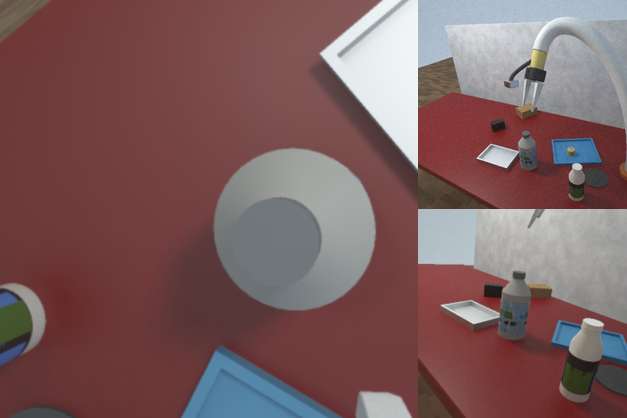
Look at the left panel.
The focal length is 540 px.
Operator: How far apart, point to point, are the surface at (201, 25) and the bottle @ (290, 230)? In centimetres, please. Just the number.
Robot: 21.1
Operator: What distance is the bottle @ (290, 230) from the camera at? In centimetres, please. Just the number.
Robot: 18.4
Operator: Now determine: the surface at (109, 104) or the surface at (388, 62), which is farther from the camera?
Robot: surface at (109, 104)
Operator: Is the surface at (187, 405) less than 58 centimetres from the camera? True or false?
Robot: true
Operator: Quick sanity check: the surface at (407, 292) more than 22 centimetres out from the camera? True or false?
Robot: true
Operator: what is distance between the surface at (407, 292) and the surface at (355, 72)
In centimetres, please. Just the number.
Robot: 13.6
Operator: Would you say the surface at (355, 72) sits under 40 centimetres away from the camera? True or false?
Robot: true
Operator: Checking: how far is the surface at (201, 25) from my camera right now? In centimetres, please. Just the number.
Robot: 34.9
